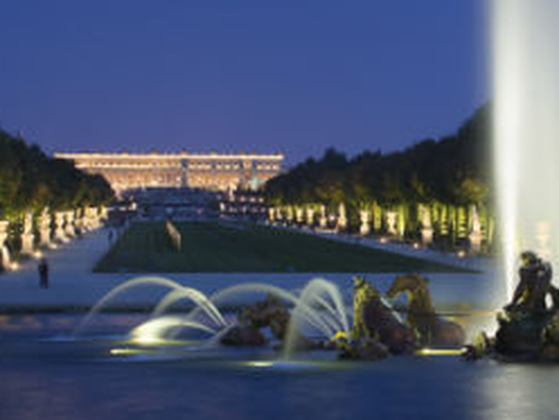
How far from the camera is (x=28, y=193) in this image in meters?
77.7

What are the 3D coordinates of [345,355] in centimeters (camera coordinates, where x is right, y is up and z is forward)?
(95, -206, 2537)

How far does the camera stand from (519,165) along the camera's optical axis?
40070mm

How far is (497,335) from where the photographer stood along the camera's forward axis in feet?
82.4

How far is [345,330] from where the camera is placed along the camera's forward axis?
89.0 feet

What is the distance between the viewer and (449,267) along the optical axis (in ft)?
201

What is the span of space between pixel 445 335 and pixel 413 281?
97 cm

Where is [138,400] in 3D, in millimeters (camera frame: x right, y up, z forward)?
(-1511, -2049, 19392)

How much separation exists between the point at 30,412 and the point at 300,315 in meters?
10.1

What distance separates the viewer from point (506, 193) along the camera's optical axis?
3906 cm

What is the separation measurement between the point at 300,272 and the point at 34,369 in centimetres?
3079

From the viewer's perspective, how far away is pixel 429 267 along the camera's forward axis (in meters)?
61.7

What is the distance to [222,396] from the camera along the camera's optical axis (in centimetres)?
1996

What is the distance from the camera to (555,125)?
38.6 meters

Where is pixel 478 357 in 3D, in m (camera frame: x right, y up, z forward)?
(2.84, -2.10, 25.30)

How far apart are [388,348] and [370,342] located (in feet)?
2.21
